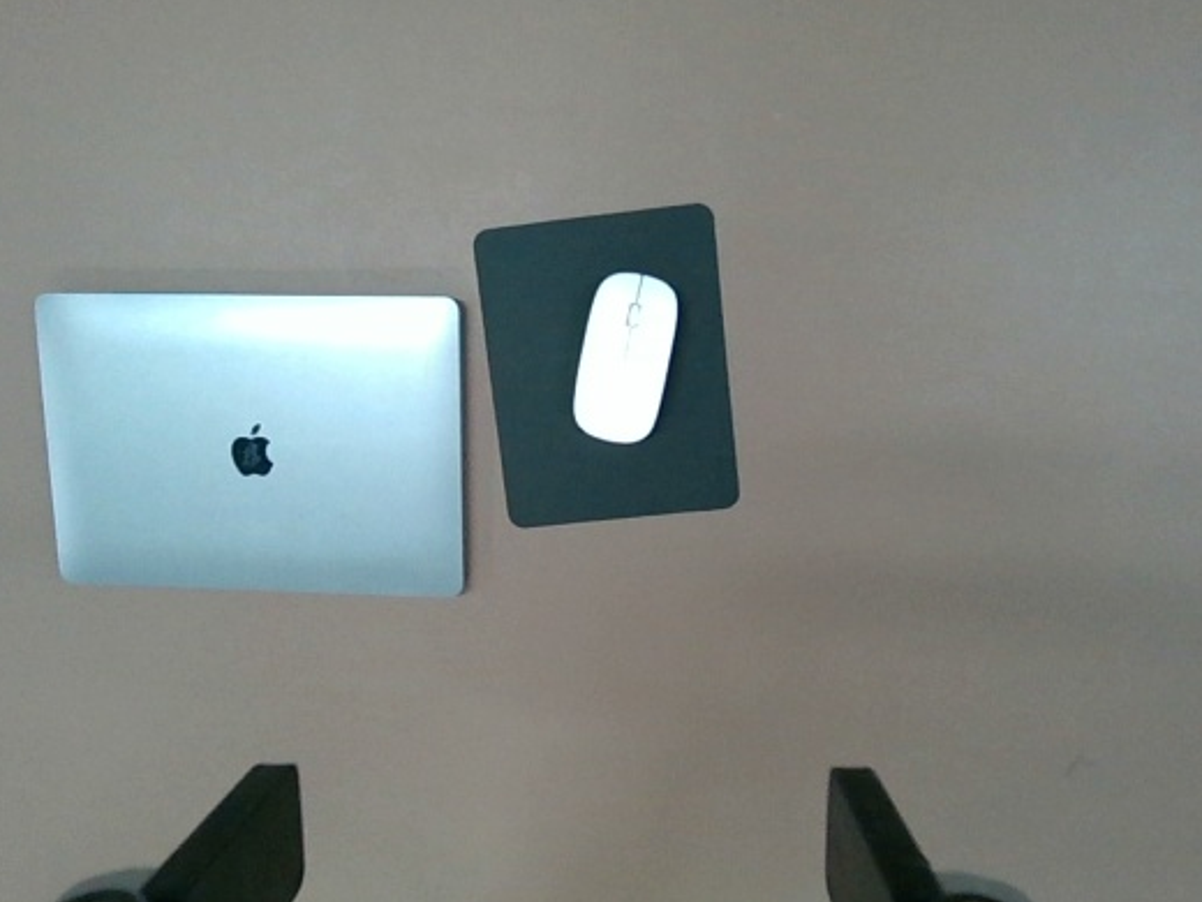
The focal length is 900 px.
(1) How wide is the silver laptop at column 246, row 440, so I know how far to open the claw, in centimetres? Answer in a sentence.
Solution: The silver laptop at column 246, row 440 measures 21.0 cm across.
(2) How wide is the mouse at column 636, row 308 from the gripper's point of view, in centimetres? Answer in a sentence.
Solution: To fit around the mouse at column 636, row 308, the fingers should spread 5.8 cm.
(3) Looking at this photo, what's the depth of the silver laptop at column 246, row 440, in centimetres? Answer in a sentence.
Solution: The estimated depth of the silver laptop at column 246, row 440 from the camera is 63.3 cm.
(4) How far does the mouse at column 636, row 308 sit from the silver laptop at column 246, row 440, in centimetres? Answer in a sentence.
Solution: A straight line from the silver laptop at column 246, row 440 to the mouse at column 636, row 308 would be 29.2 cm long.
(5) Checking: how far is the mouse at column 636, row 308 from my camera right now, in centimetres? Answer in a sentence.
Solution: The range from the camera to the mouse at column 636, row 308 is 59.0 cm.
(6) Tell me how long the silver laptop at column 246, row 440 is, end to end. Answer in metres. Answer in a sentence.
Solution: The physical length of the silver laptop at column 246, row 440 comes to roughly 0.303 m.
